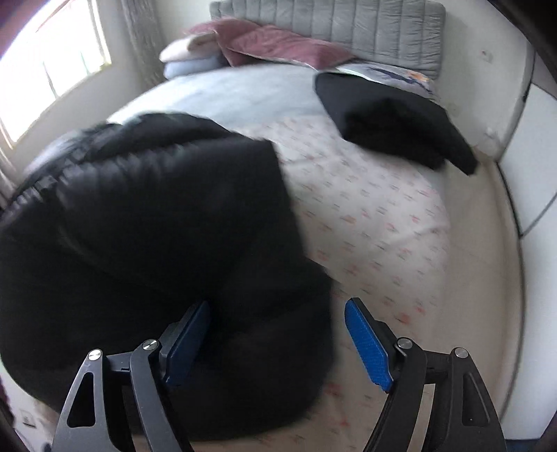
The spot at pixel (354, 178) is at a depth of 324 millimeters.
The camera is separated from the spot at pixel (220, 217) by 114 millimeters.
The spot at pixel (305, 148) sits 383 millimeters from the camera.
